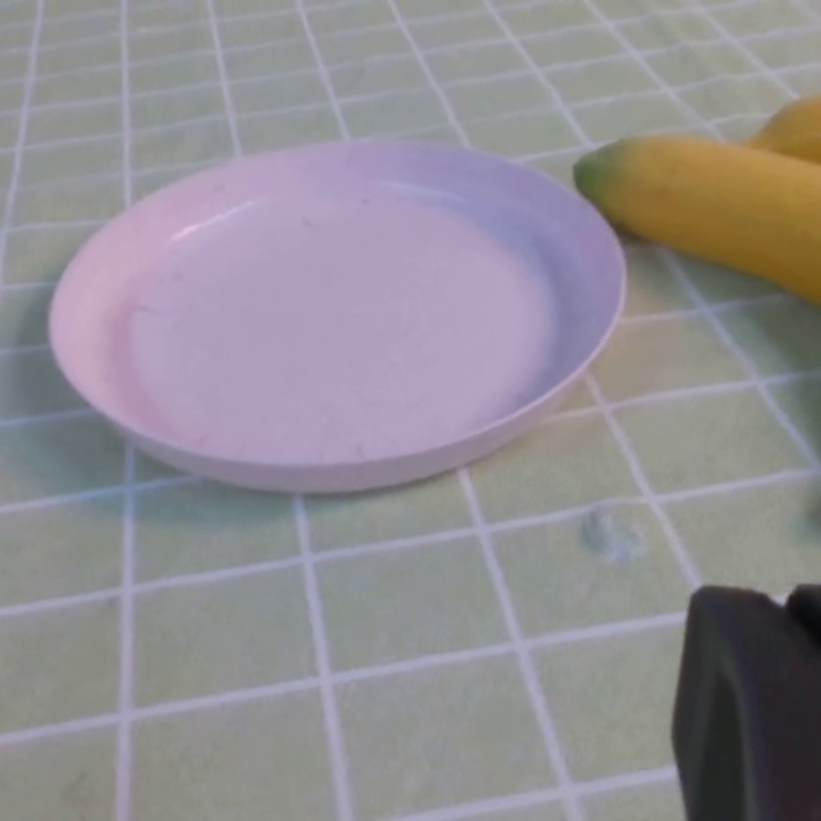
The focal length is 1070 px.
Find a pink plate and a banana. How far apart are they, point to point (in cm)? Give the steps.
Pink plate: at (327, 320), depth ~ 37.3 cm
Banana: at (789, 223), depth ~ 34.5 cm
Gap in the image plane ~ 15.1 cm
Depth gap = 37.3 - 34.5 = 2.8 cm
Straight-line distance = sqrt(gap in the image plane**2 + depth gap**2) = sqrt(15.1**2 + 2.8**2) = 15.4 cm
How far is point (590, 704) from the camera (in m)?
0.251
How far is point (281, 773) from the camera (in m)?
0.244
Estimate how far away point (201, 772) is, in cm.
24.6
